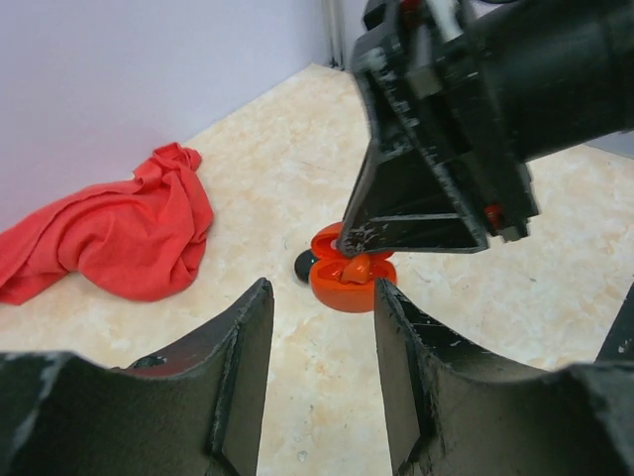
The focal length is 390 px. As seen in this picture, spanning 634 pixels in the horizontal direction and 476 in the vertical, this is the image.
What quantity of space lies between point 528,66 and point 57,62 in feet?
2.038

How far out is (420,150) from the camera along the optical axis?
0.136 meters

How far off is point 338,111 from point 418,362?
70.5cm

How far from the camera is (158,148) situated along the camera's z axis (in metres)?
0.694

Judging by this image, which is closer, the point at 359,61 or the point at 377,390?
the point at 359,61

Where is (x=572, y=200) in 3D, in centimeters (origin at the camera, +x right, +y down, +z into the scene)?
(33.6, -5.1, 51.5)

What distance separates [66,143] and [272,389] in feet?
1.599

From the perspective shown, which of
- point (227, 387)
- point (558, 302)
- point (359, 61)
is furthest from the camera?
point (558, 302)

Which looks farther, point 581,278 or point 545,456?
point 581,278

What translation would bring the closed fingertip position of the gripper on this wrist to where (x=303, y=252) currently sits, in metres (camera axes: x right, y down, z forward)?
(-0.024, -0.002, 0.340)

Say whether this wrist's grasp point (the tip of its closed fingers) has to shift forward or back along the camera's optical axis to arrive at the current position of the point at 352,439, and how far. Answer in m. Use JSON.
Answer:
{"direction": "forward", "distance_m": 0.209}

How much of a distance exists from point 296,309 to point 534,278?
10.97 inches

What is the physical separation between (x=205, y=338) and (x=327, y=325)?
35.9 centimetres

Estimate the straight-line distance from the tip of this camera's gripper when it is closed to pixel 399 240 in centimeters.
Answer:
6.4

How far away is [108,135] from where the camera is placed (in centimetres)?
62.1

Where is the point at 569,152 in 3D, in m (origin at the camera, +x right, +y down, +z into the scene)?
(0.373, -0.130, 0.578)

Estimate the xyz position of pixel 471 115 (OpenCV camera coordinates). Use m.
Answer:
(0.046, -0.038, 0.118)

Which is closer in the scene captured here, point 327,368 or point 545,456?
point 545,456

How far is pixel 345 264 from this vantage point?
0.706ft

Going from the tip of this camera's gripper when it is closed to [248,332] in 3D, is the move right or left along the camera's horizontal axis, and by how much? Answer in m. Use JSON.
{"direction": "left", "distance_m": 0.020}

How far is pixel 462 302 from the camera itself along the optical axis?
436 mm

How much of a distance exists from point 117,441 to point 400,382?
65 millimetres

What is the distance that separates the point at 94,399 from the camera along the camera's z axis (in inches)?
1.62

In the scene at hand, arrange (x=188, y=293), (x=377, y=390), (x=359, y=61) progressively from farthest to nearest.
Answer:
(x=188, y=293) > (x=377, y=390) > (x=359, y=61)

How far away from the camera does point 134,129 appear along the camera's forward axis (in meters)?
0.648

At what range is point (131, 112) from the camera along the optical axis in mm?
631

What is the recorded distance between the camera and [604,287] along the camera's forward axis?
0.427 meters
